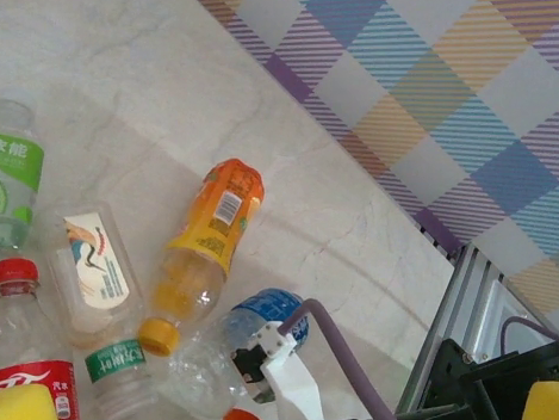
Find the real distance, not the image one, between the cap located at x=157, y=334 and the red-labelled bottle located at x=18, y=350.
About 9.6 cm.
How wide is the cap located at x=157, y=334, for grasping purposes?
About 3.2 cm.
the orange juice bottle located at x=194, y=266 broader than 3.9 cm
Yes.
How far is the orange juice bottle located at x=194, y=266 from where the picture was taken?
About 40.0 cm.
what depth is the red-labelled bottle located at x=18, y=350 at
About 29.4 cm.
